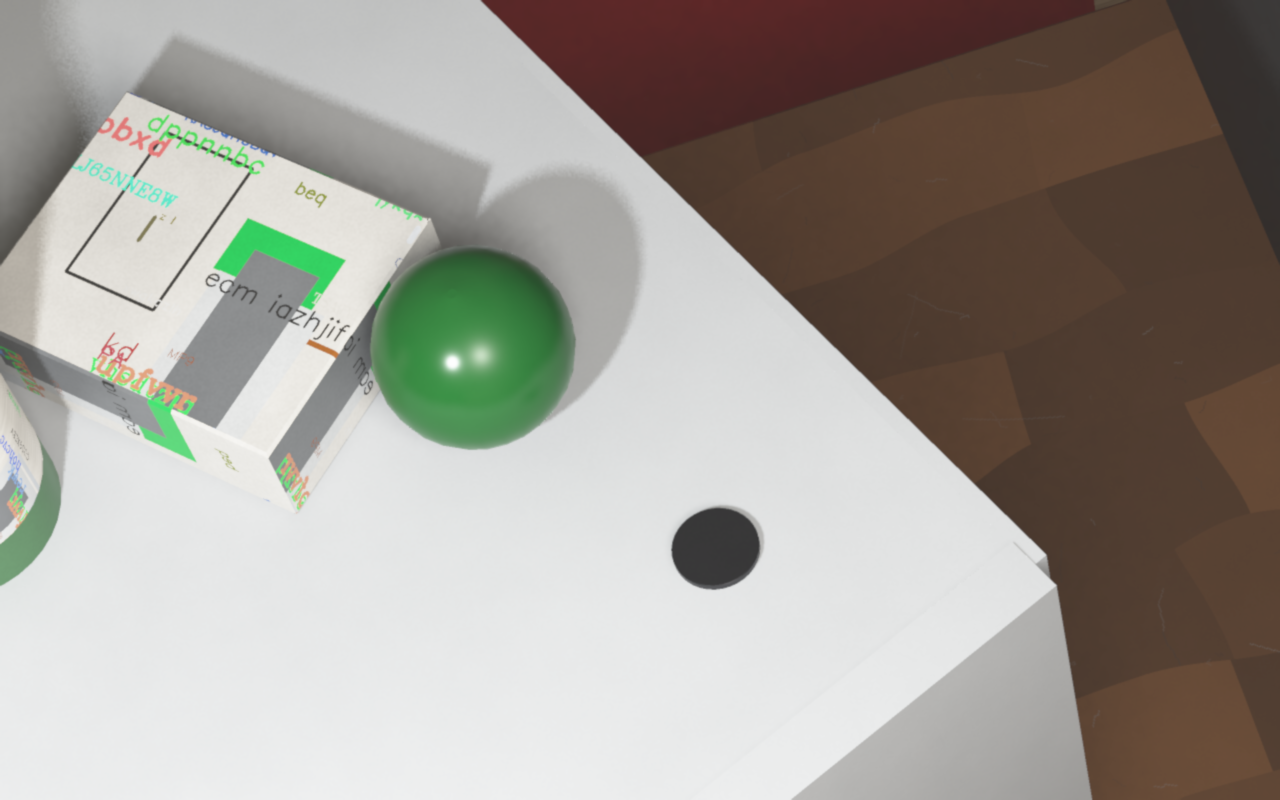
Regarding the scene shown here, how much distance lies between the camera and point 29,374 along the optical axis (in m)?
0.94

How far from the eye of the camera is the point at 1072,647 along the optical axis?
121.8 cm

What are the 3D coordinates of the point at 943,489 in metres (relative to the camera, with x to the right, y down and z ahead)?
(0.068, 0.020, 0.892)

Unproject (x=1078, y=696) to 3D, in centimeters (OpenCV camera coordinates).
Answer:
(13.3, 9.0, 120.9)

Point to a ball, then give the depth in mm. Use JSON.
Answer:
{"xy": [473, 347], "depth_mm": 881}

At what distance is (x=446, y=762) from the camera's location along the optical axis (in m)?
0.88

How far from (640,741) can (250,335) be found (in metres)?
0.13

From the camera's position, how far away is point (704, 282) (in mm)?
930

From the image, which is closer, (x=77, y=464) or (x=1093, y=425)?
(x=77, y=464)

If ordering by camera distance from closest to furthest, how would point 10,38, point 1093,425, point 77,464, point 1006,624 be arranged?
1. point 1006,624
2. point 77,464
3. point 10,38
4. point 1093,425

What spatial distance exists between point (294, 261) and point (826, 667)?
0.16 meters

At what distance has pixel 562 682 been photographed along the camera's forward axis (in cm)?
88.3

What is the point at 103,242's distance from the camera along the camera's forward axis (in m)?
0.93

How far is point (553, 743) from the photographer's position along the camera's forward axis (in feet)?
2.88

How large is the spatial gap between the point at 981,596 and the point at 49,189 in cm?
25.9

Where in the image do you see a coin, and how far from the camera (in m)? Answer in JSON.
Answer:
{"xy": [715, 548], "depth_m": 0.892}

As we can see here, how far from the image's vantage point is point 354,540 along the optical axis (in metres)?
0.91

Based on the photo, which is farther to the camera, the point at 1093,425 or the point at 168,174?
the point at 1093,425

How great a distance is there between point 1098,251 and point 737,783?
46.2 centimetres
